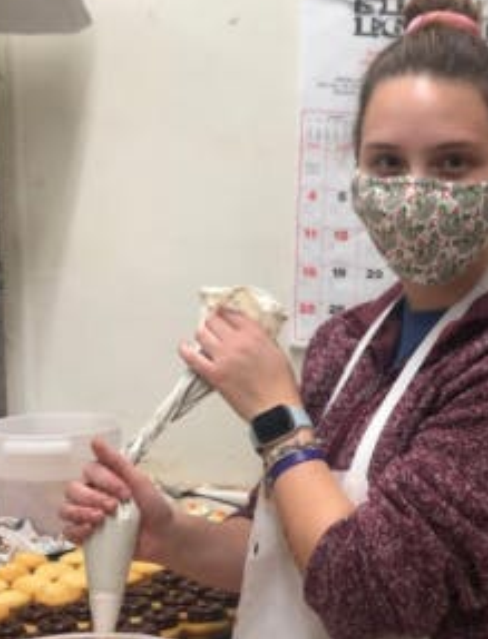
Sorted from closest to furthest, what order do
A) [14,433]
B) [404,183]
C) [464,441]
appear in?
[464,441] → [404,183] → [14,433]

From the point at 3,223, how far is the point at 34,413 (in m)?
0.38

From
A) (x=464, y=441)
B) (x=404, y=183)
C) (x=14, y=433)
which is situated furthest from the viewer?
(x=14, y=433)

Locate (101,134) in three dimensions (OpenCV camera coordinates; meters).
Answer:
(-0.27, -0.35, 2.05)

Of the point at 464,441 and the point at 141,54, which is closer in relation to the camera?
the point at 464,441

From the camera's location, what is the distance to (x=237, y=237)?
81.0 inches

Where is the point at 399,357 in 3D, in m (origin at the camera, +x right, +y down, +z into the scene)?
(0.17, 0.04, 1.07)

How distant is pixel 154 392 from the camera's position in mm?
2071

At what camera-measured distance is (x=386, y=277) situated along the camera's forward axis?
203cm

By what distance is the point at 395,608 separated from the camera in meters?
0.83

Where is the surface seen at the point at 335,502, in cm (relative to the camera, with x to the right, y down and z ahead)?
(8, 16, 88)

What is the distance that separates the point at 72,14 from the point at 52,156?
0.29m

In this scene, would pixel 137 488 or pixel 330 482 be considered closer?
pixel 330 482

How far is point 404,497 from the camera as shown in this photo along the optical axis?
2.75ft

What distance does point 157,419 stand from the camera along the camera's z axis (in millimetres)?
1074

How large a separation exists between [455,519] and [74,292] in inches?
53.8

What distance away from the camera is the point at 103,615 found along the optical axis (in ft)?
3.35

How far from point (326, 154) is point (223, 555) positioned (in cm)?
105

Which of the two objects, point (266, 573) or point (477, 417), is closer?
point (477, 417)

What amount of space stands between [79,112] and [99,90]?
0.06 m

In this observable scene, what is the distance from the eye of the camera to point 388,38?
6.52 feet

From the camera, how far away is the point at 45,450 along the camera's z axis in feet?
5.45

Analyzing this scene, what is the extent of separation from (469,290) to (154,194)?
3.60 ft
